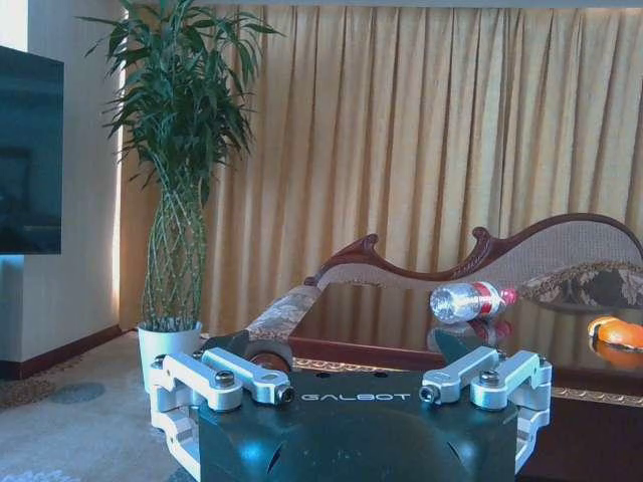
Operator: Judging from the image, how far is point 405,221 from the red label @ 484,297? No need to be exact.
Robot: 194cm
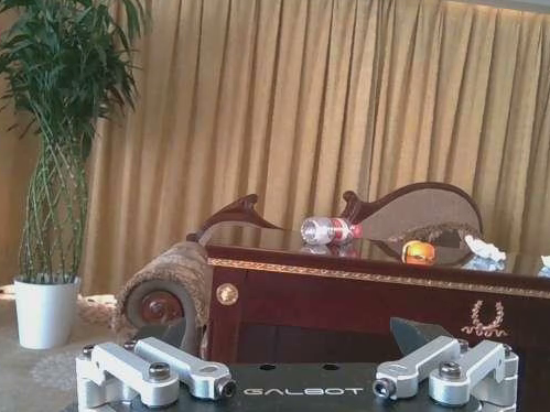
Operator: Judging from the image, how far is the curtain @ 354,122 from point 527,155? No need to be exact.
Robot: 126cm
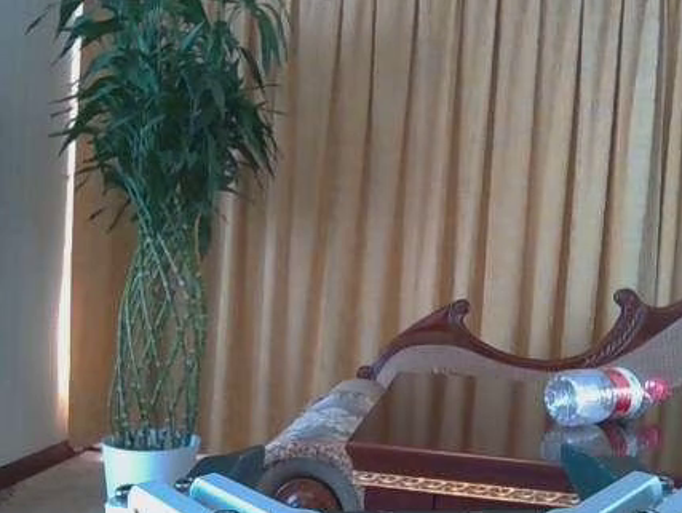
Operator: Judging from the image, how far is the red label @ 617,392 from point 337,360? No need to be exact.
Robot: 211cm
